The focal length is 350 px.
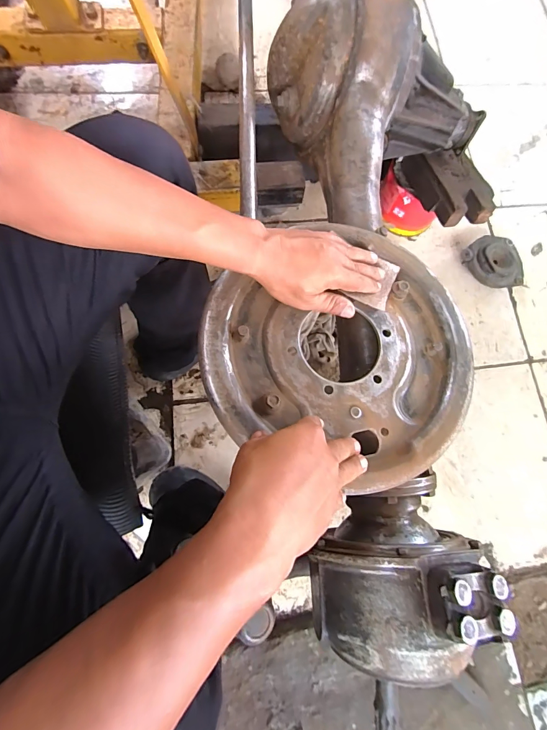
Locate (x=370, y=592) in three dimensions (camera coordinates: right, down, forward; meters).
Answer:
(0.093, 0.209, 0.345)

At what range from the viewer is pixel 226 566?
0.200 m

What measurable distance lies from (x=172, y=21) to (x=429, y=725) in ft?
4.687

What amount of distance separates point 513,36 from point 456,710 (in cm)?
157.5

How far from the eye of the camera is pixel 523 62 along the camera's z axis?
0.860 metres

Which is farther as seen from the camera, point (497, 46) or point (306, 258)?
point (497, 46)

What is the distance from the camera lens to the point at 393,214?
754 millimetres

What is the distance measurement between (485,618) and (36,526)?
392 mm

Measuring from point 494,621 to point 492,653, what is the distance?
49.3 cm

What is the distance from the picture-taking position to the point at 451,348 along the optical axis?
0.389 meters

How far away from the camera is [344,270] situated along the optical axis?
14.16 inches

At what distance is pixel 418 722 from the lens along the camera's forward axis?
25.31 inches

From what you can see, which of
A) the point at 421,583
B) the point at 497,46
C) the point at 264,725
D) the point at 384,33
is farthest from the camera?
the point at 497,46

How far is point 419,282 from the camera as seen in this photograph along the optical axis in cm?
40.6

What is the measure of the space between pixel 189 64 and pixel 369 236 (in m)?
0.609

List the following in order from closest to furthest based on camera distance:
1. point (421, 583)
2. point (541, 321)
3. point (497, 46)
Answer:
1. point (421, 583)
2. point (541, 321)
3. point (497, 46)

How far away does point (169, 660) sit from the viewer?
19.5cm

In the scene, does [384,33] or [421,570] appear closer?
[421,570]

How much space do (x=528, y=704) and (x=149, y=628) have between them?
2.656 feet

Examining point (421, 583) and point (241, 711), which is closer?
point (421, 583)

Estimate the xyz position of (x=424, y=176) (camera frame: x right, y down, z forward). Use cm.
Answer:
(28.4, -35.5, 60.5)

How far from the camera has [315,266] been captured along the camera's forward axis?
1.126 ft

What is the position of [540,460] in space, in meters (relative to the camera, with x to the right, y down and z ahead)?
(0.557, 0.192, 0.725)
